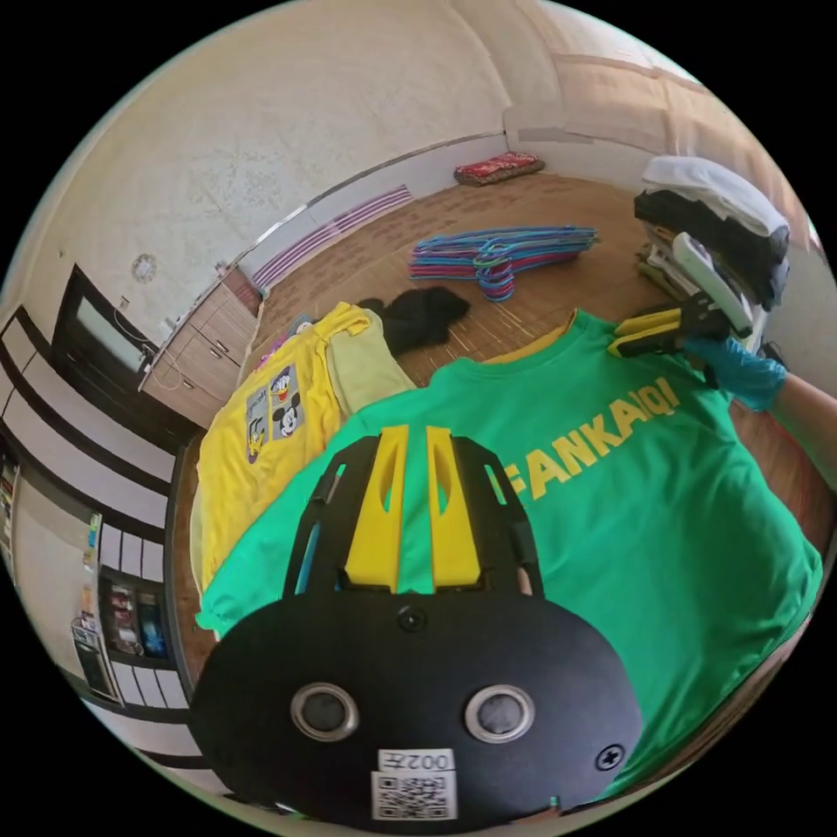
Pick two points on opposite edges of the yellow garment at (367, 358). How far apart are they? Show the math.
True size ≈ 11.7 cm
Edges: (330, 375), (388, 350)
Size in pixels = √((388 − 330)² + (375 − 350)²) = 63 px
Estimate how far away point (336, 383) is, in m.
0.427
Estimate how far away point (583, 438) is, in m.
0.272
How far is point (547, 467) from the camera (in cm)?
26.7
